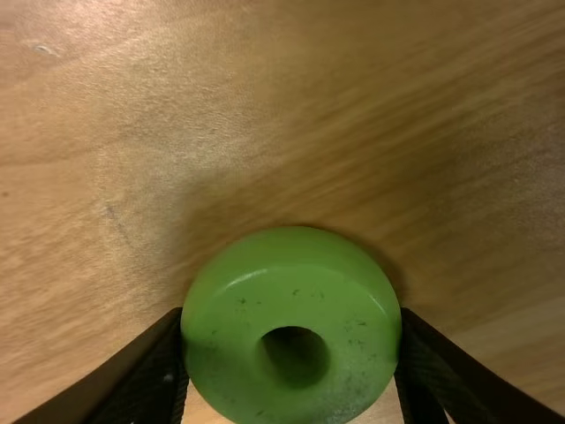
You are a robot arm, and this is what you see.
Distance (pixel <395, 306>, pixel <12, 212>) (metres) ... 0.098
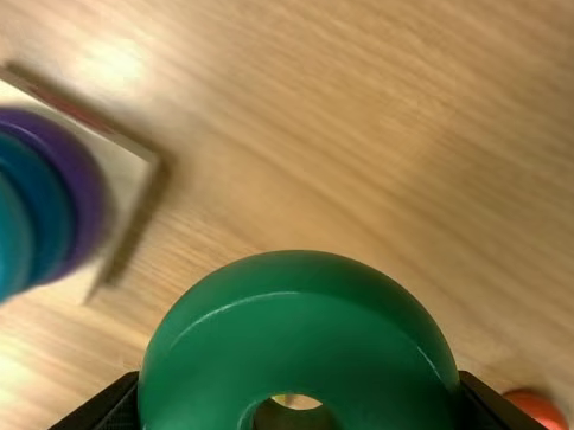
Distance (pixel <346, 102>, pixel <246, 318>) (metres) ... 0.146
